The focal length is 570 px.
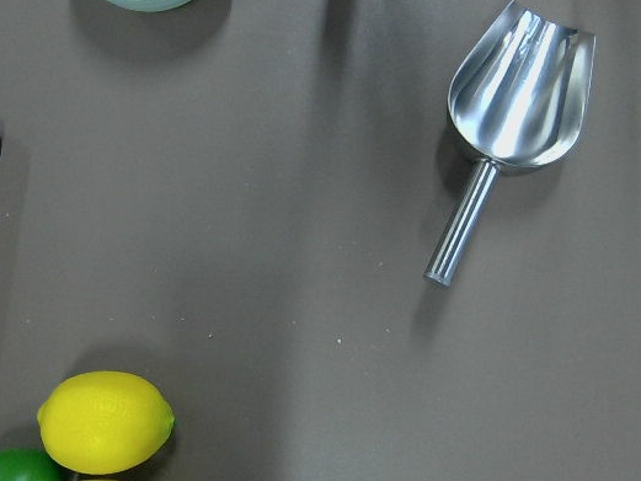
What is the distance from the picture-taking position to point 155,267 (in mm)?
436

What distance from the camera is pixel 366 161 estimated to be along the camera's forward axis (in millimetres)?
444

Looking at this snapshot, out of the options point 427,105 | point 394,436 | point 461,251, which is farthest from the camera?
point 427,105

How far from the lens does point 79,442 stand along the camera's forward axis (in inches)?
14.37

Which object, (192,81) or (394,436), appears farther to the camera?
(192,81)

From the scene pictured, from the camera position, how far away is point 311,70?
17.88 inches

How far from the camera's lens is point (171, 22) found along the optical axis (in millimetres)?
462

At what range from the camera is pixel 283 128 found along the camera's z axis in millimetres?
448

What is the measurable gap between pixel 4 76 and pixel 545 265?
456mm

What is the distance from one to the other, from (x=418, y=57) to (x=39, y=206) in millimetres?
323

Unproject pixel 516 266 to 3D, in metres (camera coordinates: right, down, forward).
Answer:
(0.147, 0.019, 0.431)

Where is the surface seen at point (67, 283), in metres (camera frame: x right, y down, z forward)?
(-0.196, 0.033, 0.436)

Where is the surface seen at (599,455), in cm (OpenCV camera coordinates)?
(19.9, 15.4, 41.4)

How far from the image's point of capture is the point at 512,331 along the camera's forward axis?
425 mm

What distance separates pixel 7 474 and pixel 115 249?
6.66 inches

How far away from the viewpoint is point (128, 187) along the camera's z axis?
0.445m

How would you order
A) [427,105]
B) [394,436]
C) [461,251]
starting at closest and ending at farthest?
[461,251]
[394,436]
[427,105]

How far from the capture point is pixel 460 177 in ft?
1.445

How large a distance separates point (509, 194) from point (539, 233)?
36 mm

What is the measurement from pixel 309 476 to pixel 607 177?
1.036 feet

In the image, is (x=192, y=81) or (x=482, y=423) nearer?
(x=482, y=423)

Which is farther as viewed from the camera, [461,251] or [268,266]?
[268,266]

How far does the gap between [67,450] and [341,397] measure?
7.44 inches
